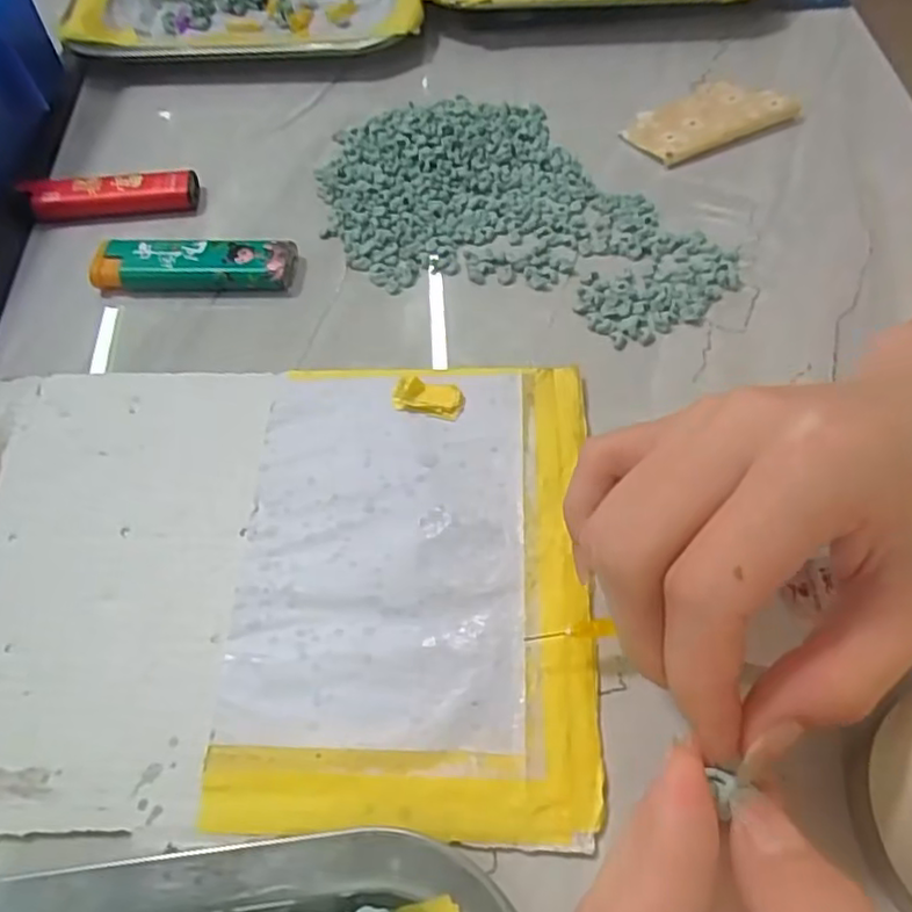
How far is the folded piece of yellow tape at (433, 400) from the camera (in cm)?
25.9
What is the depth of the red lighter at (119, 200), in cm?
32.8
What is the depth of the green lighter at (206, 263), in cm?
30.3
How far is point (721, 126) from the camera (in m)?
0.34
